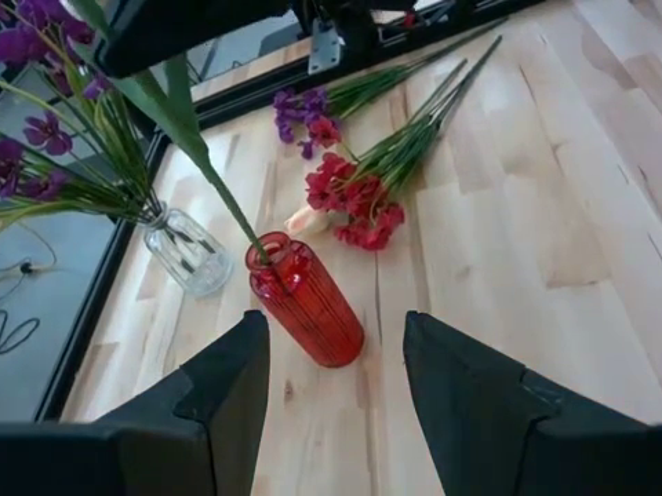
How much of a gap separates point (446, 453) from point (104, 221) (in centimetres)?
265.6

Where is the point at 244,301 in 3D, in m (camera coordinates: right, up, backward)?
(-0.091, -0.056, -0.465)

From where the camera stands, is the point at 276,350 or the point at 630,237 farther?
the point at 276,350

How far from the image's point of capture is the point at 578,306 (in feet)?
1.104

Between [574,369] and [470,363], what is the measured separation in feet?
0.913

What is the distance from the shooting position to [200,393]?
0.064 metres

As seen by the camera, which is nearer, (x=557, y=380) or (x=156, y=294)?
(x=557, y=380)

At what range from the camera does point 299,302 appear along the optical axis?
31.3 centimetres

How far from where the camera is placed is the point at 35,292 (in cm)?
223.2

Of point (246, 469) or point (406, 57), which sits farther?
point (406, 57)

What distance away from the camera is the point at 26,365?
1899 millimetres

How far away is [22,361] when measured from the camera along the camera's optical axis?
1.927 m

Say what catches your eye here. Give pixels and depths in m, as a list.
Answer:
- red vase (305,299): 0.314 m

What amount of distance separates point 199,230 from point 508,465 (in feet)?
1.432

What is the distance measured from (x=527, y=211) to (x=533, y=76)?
19.8 cm

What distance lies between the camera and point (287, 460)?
0.343 metres

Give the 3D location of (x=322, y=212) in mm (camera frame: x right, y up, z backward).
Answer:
(-10, 36, -461)

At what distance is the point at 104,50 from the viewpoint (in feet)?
0.527
